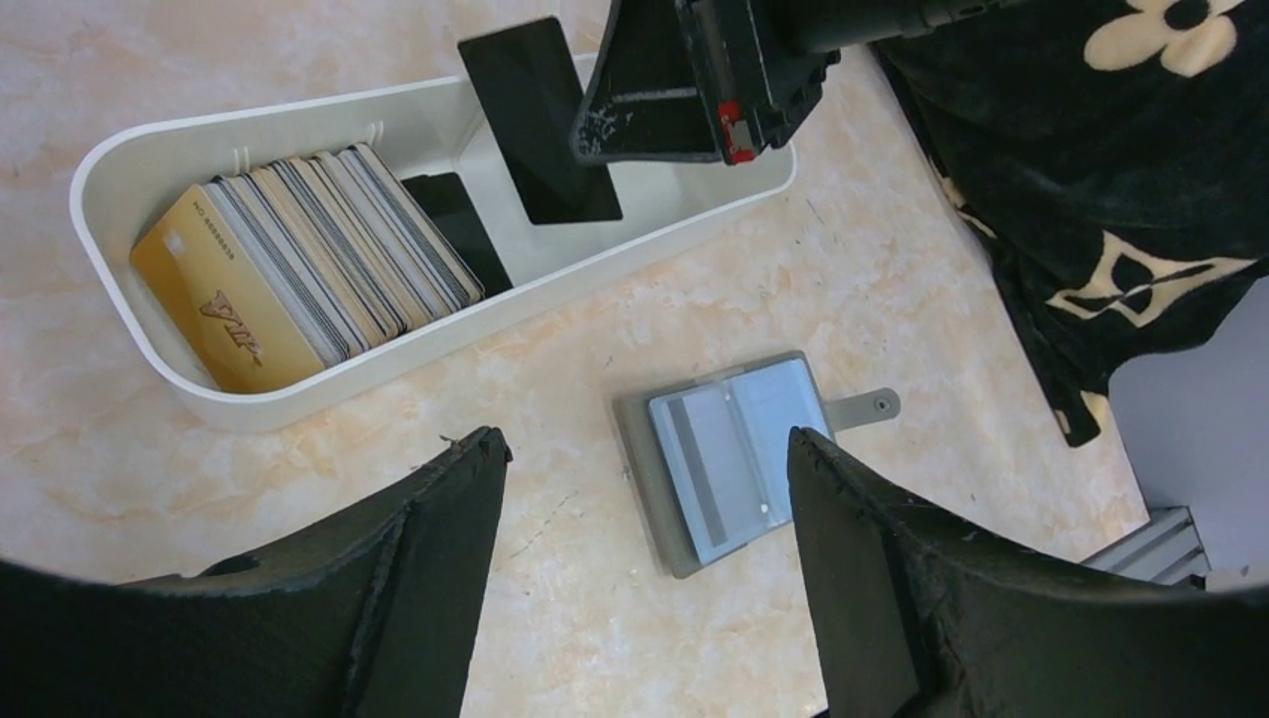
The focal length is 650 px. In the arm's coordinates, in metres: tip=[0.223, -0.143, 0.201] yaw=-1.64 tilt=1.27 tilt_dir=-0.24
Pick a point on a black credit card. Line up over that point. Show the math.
Black credit card: pixel (517, 60)
Going straight down, the gripper lands at: (449, 523)
Gap right in the picture ≈ -0.020 m, ignoring height (the point only appears right of the landing spot because of the viewpoint)
Gap up in the picture ≈ 0.168 m
Picture right, in the arm's axes = (cos(yaw), sin(yaw)) = (cos(-1.64), sin(-1.64)) = (-0.069, -0.998)
Picture up, in the arm's axes = (-sin(yaw), cos(yaw)) = (0.998, -0.069)
Move = gap right × picture right + gap up × picture up = -0.020 × (-0.069, -0.998) + 0.168 × (0.998, -0.069) = (0.169, 0.008) m
New position = tip + move = (0.223, -0.143) + (0.169, 0.008) = (0.392, -0.135) m
Distance to move = √(0.169² + 0.008²) = 0.169 m
Lined up before moving (within 0.02 m)? 0.169 ≥ 0.02, so no
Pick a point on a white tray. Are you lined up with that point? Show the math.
White tray: pixel (421, 120)
Going straight down, the gripper lands at: (449, 523)
Gap right in the picture ≈ -0.046 m
Gap up in the picture ≈ 0.172 m
Picture right, in the arm's axes = (cos(yaw), sin(yaw)) = (cos(-1.64), sin(-1.64)) = (-0.069, -0.998)
Picture up, in the arm's axes = (-sin(yaw), cos(yaw)) = (0.998, -0.069)
Move = gap right × picture right + gap up × picture up = -0.046 × (-0.069, -0.998) + 0.172 × (0.998, -0.069) = (0.175, 0.034) m
New position = tip + move = (0.223, -0.143) + (0.175, 0.034) = (0.398, -0.109) m
Distance to move = √(0.175² + 0.034²) = 0.178 m
Lined up (within 0.02 m)? 0.178 ≥ 0.02, so no
